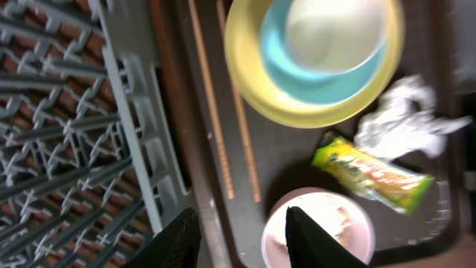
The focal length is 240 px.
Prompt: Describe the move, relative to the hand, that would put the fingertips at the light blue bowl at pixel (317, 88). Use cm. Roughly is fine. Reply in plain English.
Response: The gripper-frame move from the fingertips to the light blue bowl is 9 centimetres to the right, 0 centimetres up and 19 centimetres forward.

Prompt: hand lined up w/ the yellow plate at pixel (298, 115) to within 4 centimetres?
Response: Nope.

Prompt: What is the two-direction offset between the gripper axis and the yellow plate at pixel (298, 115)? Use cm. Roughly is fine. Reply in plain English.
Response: The alignment correction needed for the yellow plate at pixel (298, 115) in gripper coordinates is 7 centimetres to the right and 3 centimetres down.

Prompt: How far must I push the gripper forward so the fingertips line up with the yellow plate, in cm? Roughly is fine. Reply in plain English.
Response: Depth-wise, along the approach, the yellow plate lies in front of the fingers by 19 centimetres.

